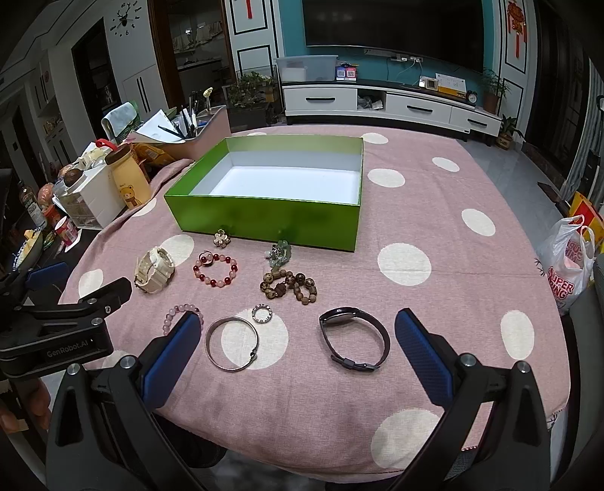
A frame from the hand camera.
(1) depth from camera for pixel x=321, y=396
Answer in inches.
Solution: Roughly 7.1 in.
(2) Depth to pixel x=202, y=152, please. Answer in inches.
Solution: Roughly 20.7 in.
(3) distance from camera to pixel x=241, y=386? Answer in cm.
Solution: Roughly 19.1 cm.
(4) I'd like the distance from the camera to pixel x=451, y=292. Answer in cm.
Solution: Roughly 23.4 cm.
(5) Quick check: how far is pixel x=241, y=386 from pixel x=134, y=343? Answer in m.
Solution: Roughly 0.153 m.
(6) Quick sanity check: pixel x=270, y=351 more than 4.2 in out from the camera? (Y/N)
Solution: Y.
